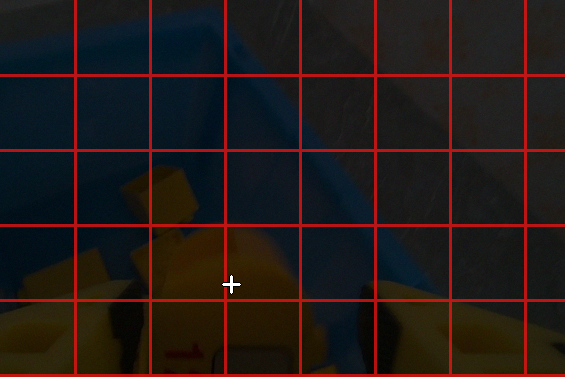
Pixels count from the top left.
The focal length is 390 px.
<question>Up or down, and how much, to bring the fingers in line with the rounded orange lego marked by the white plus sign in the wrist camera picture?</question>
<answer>up by 1.6 cm</answer>
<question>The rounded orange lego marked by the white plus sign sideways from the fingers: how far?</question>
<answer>left by 0.4 cm</answer>
